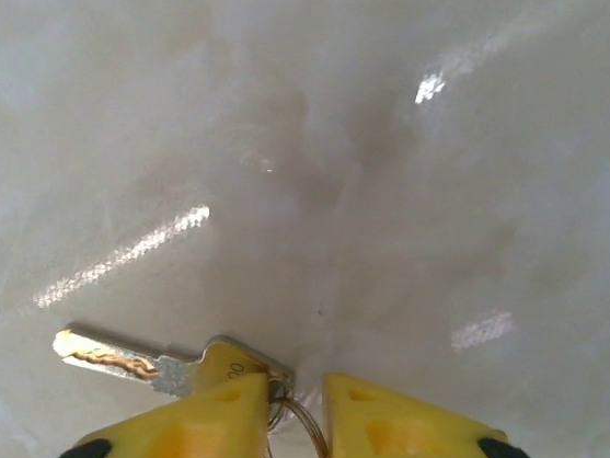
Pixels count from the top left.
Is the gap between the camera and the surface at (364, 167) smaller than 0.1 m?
yes
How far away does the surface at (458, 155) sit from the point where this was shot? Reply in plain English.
The image puts the surface at (458, 155) at a depth of 0.077 m.
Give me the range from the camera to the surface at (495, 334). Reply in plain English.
The camera sees the surface at (495, 334) at a depth of 0.089 m.
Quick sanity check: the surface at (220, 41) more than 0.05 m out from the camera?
yes
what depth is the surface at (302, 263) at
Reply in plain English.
The camera is separated from the surface at (302, 263) by 0.086 m.
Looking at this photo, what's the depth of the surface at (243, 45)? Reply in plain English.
The scene depth at the surface at (243, 45) is 0.072 m.
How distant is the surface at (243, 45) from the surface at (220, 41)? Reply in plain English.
The distance of the surface at (220, 41) from the surface at (243, 45) is about 0.004 m.
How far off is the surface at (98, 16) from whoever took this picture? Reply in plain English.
Along the camera's viewing axis, the surface at (98, 16) is 0.071 m out.
